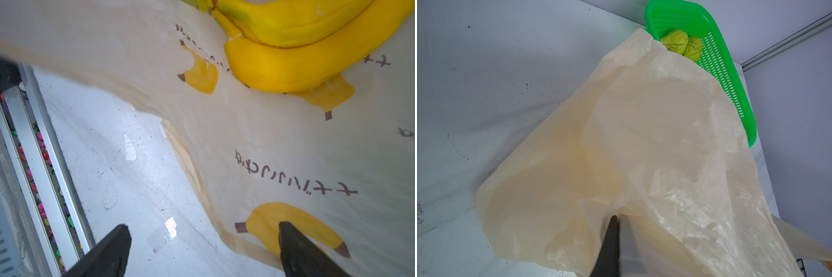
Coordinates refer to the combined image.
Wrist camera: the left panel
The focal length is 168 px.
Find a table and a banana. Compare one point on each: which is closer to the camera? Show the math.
Table: at (133, 173), depth ≈ 19.4 cm
Banana: at (289, 56), depth ≈ 15.5 cm
Compare the depths: 15.5 < 19.4
Closer to the camera: banana
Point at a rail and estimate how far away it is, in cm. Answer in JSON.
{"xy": [50, 147], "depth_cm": 20.6}
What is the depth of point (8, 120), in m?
0.212
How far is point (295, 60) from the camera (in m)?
0.155
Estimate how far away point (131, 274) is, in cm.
19.5
